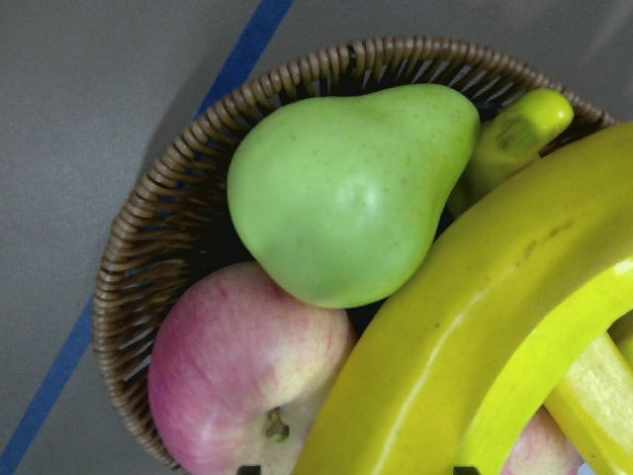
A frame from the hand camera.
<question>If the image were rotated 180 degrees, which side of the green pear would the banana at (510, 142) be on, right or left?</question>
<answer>Left.</answer>
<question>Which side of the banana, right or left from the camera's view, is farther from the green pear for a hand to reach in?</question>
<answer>Right.</answer>
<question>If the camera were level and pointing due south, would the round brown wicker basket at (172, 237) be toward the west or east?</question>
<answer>East.</answer>
